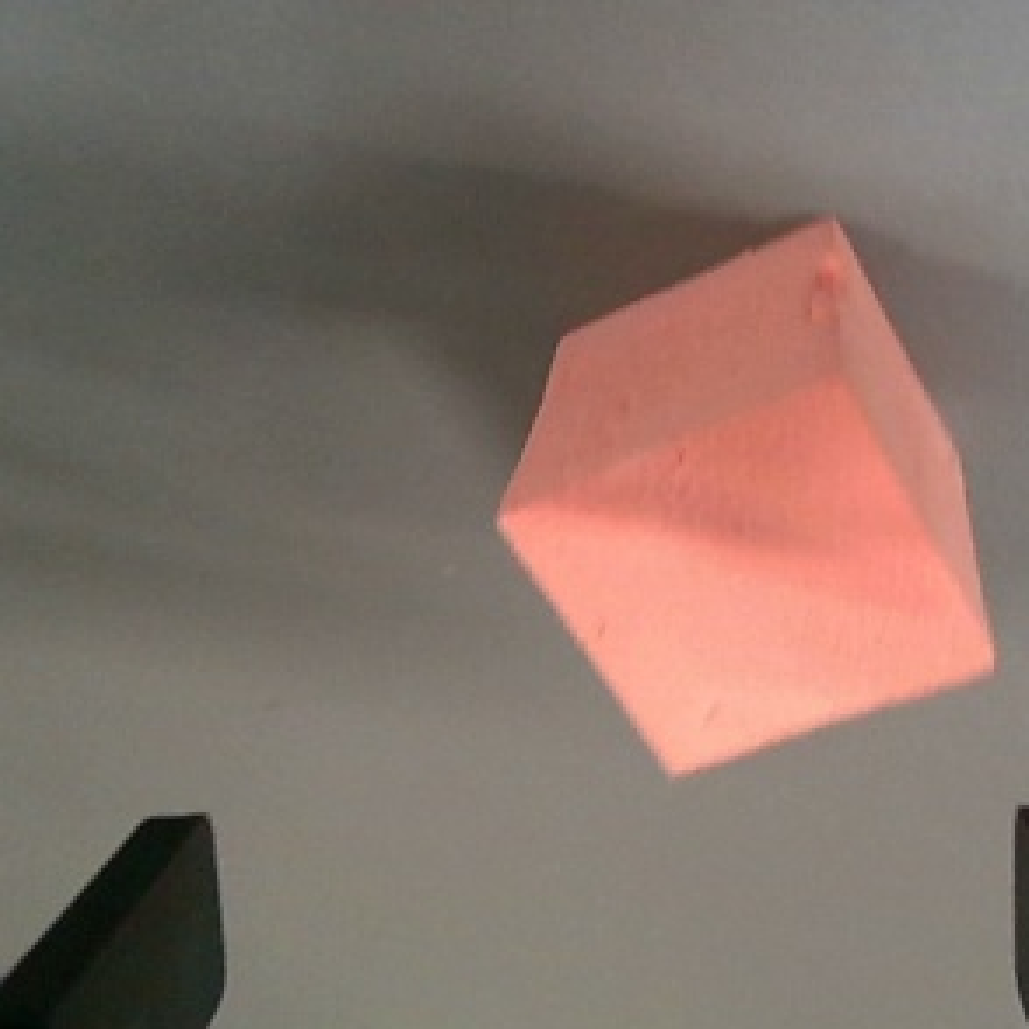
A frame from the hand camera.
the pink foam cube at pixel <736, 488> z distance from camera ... 20.5 cm.
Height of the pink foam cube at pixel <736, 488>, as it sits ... 6.0 cm.
